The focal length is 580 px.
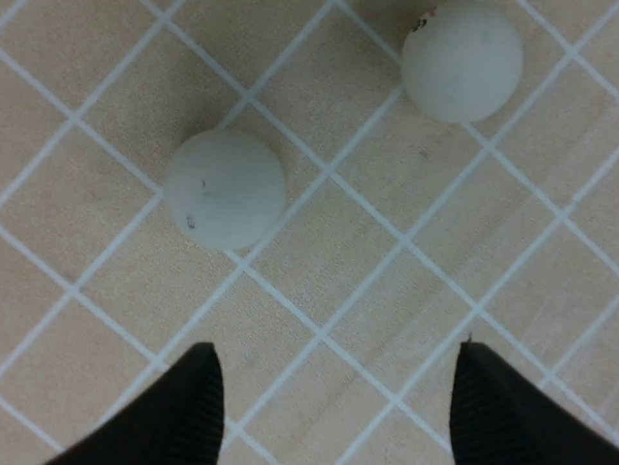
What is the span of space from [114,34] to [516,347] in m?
0.194

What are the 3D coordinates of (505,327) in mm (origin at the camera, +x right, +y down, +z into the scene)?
(78, 38, 229)

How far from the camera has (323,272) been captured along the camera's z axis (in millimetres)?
224

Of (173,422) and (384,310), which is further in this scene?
(384,310)

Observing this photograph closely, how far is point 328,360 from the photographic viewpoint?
0.225 meters

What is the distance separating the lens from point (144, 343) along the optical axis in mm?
221

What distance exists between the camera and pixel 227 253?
0.221 metres

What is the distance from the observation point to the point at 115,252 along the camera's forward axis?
8.62 inches

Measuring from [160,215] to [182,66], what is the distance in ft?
0.183

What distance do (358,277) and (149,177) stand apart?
8.7 cm

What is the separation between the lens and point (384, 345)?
0.226m

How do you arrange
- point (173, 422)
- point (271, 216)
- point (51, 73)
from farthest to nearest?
point (51, 73) → point (271, 216) → point (173, 422)

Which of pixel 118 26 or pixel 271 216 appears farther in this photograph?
pixel 118 26

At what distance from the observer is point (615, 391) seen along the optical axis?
0.233m

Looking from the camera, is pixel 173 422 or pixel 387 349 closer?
pixel 173 422

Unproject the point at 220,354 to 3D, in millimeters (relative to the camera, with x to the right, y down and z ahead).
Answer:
(-34, 46, 223)

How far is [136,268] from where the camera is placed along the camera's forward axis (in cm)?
22.0

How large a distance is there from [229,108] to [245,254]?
0.055 metres

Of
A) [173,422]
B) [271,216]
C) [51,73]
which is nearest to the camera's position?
[173,422]

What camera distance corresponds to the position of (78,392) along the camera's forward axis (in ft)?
0.723

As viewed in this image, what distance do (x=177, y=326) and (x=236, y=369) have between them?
0.028 metres

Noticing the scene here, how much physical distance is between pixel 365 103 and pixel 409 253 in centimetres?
6.0

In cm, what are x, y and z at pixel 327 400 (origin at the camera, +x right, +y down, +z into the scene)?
(0.7, 6.5, 22.6)
